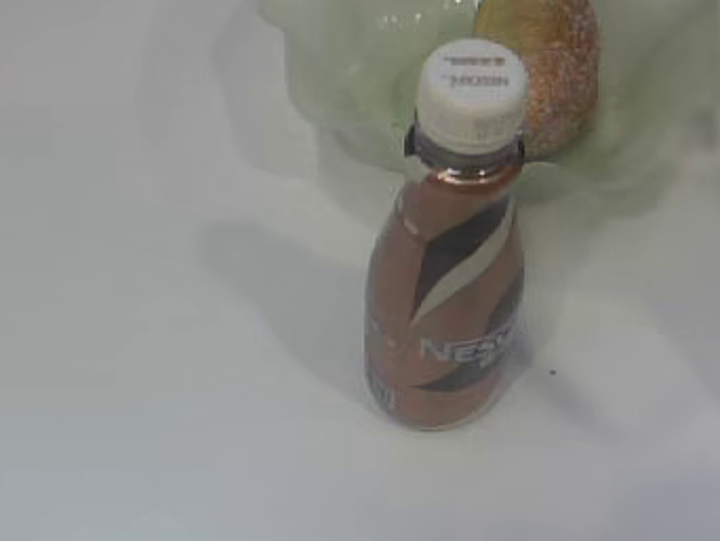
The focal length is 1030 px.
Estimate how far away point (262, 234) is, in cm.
48.0
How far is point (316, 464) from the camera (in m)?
0.42
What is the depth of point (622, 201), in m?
0.50
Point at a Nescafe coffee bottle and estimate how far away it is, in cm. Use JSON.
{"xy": [445, 268], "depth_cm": 34.4}
